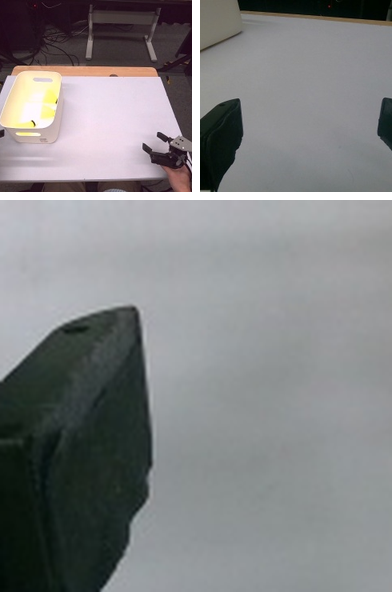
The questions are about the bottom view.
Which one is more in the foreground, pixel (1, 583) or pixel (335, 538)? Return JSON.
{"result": "pixel (1, 583)"}
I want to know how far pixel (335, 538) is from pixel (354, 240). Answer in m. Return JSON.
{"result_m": 0.079}
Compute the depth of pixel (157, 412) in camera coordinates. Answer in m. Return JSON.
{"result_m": 0.174}
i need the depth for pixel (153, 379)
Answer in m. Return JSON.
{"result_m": 0.176}
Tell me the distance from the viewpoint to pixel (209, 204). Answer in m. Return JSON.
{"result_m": 0.189}
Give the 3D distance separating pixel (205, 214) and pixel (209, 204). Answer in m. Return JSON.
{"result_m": 0.003}
